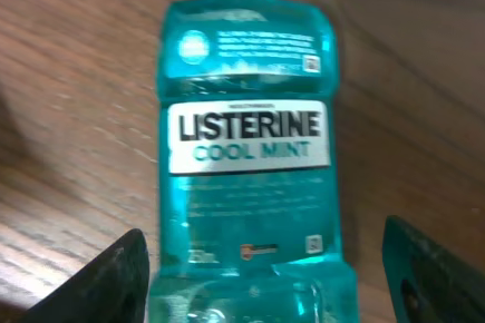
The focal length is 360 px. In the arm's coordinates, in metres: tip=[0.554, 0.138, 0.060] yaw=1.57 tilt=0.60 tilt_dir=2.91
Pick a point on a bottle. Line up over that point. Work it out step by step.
Bottle: pixel (253, 270)
Going straight down, the gripper lands at: (245, 243)
Error right in the image ≈ 0.002 m
Error up in the image ≈ -0.008 m
Image right, in the arm's axes = (cos(yaw), sin(yaw)) = (cos(1.57), sin(1.57)) = (0.001, 1.000)
Image up, in the arm's axes = (-sin(yaw), cos(yaw)) = (-1.000, 0.001)
Move = error right × image right + error up × image up = 0.002 × (0.001, 1.000) + (-0.008) × (-1.000, 0.001) = (0.008, 0.002) m
Target = tip + move = (0.554, 0.138) + (0.008, 0.002) = (0.562, 0.140) m
Distance to move = √(0.008² + 0.002²) = 0.008 m
Lined up before moving (within 0.02 m)? 0.008 < 0.02, so yes
